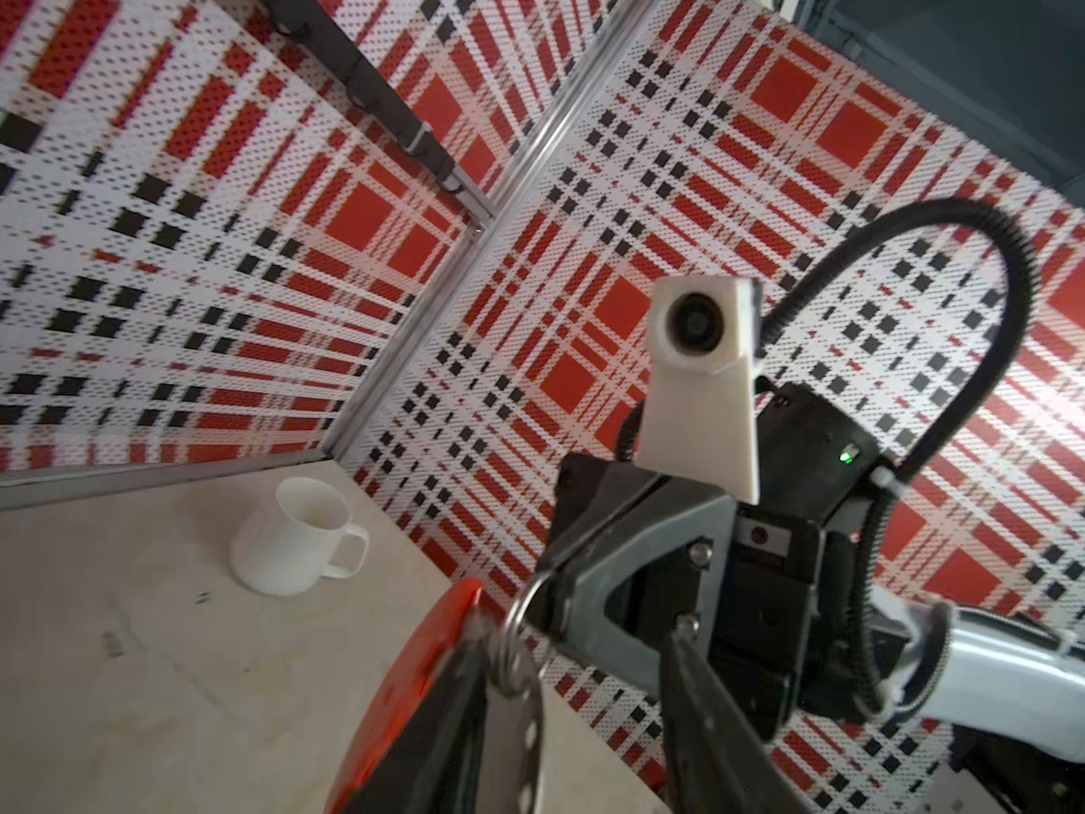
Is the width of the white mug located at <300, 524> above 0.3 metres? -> no
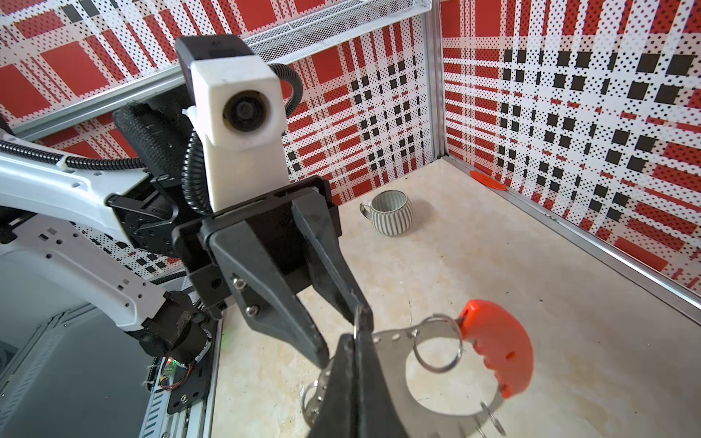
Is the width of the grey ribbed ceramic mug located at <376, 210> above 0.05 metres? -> yes
